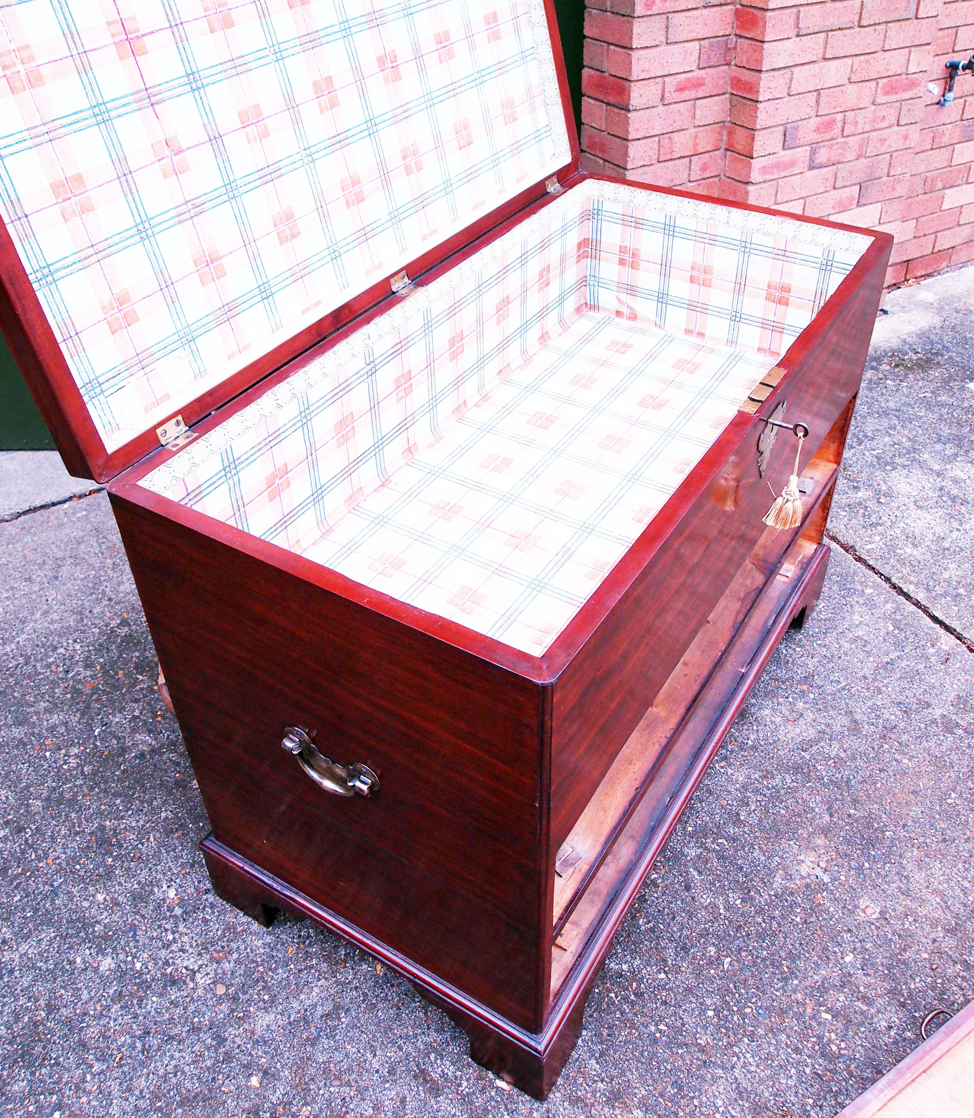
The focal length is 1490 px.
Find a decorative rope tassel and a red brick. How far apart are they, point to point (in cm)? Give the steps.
Decorative rope tassel: at (787, 501), depth: about 217.8 cm
Red brick: at (653, 61), depth: about 305.2 cm
Gap across the image: about 94.3 cm
Depth gap = 305.2 - 217.8 = 87.4 cm
Straight-line distance = sqrt(gap across the image^2 + depth gap^2) = sqrt(94.3^2 + 87.4^2) = 128.6 cm
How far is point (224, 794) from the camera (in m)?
2.190
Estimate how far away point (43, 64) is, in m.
1.828
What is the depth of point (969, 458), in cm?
334.0
